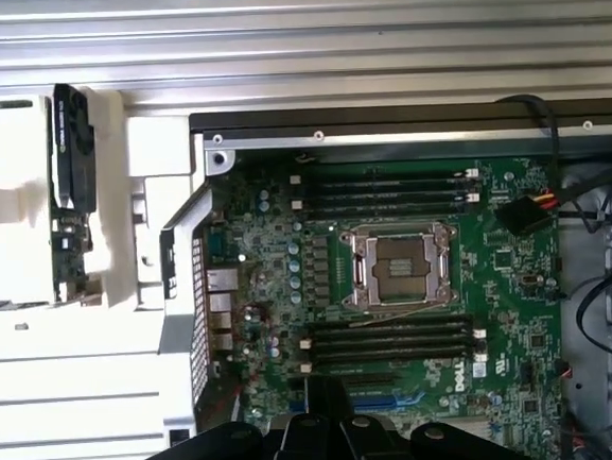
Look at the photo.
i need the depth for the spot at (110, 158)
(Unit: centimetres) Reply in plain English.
The spot at (110, 158) sits 36 centimetres from the camera.
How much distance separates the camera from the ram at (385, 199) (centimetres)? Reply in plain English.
The ram at (385, 199) sits 36 centimetres from the camera.
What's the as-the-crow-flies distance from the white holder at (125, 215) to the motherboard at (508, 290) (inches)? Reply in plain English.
Between the white holder at (125, 215) and the motherboard at (508, 290), the distance is 14 inches.
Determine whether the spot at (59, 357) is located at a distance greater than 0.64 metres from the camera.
Nope.
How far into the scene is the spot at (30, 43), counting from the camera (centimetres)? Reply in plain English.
The distance between the lens and the spot at (30, 43) is 36 centimetres.
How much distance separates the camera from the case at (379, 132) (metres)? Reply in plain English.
The depth of the case at (379, 132) is 0.21 metres.
